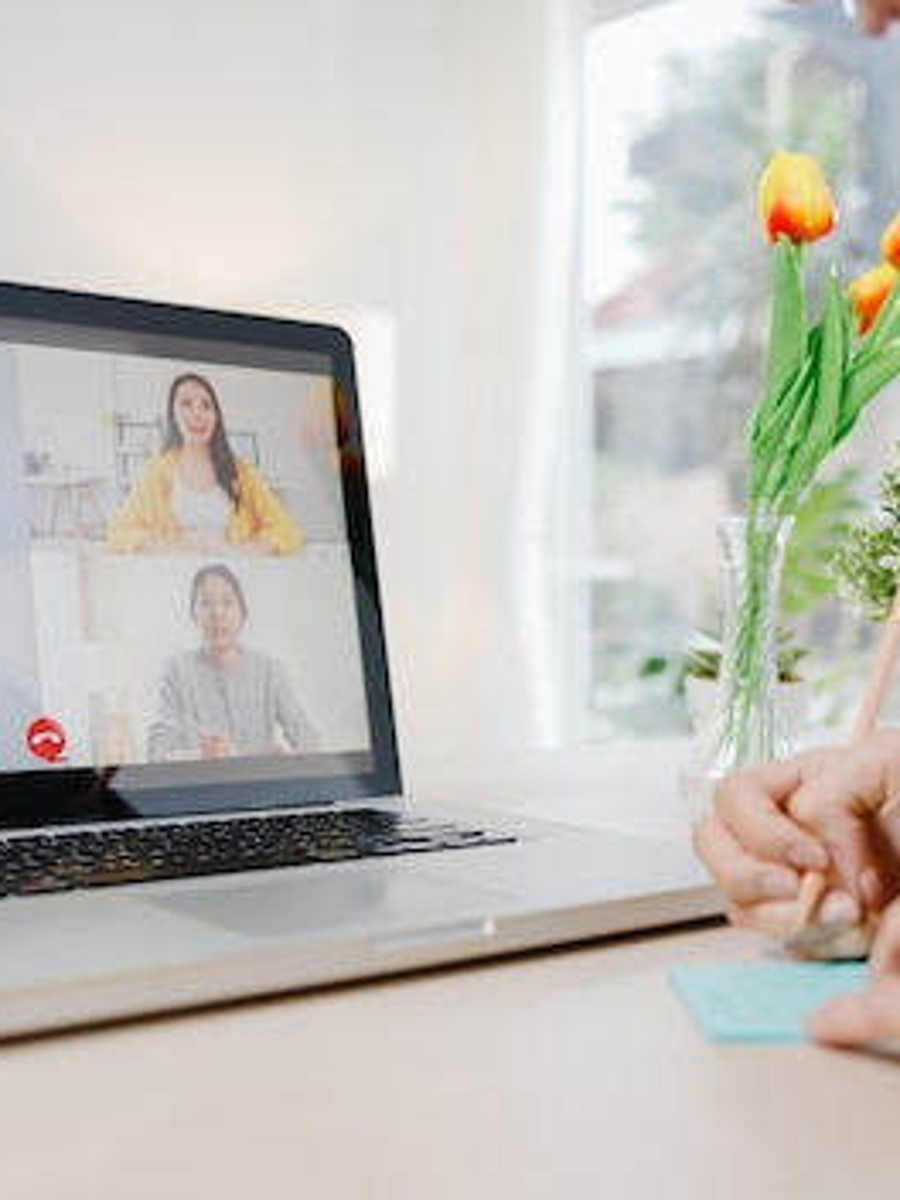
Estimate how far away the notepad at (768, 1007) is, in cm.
60.5
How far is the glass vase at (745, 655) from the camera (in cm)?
102.1
